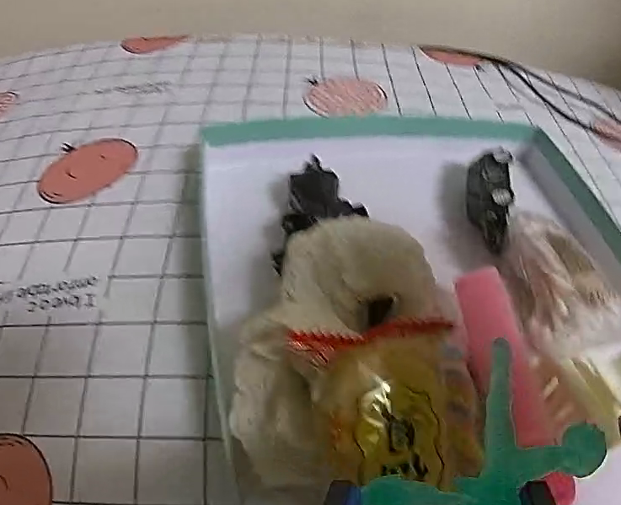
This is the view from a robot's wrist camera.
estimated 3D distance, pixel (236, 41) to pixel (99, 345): 35.4 centimetres
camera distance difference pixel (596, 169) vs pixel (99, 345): 15.0 centimetres
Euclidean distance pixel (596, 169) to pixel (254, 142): 28.0 centimetres
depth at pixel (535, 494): 9.6 centimetres
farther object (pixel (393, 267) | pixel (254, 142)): pixel (254, 142)
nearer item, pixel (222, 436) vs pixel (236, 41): pixel (222, 436)
